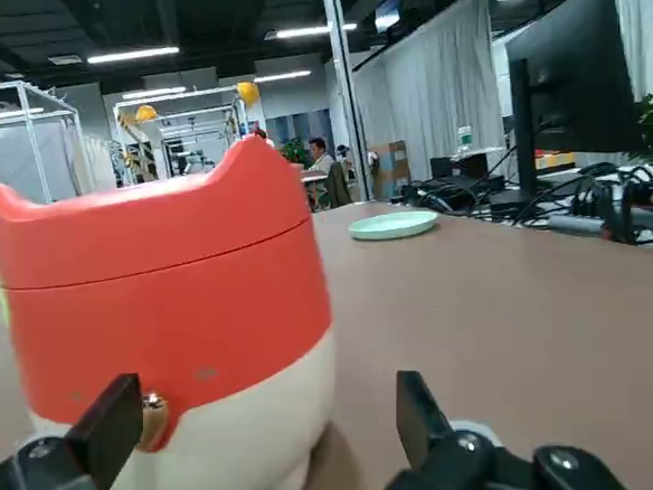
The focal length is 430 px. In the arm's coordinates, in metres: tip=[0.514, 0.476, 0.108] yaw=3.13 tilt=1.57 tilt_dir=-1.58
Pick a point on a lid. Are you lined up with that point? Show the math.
Lid: pixel (161, 228)
Where the gripper would land if lowered vertically: below the image
Error right in the image ≈ -0.036 m
Error up in the image ≈ 0.024 m
Image right, in the arm's axes = (cos(yaw), sin(yaw)) = (cos(3.13), sin(3.13)) = (-1.000, 0.012)
Image up, in the arm's axes = (-sin(yaw), cos(yaw)) = (-0.012, -1.000)
Move = error right * image right + error up * image up = -0.036 * (-1.000, 0.012) + 0.024 * (-0.012, -1.000) = (0.036, -0.024) m
Goal = tip + move = (0.514, 0.476) + (0.036, -0.024) = (0.550, 0.452) m
Length of the move = sqrt(0.036^2 + (-0.024)^2) = 0.043 m
Lined up (within 0.02 m)? 0.043 >= 0.02, so no
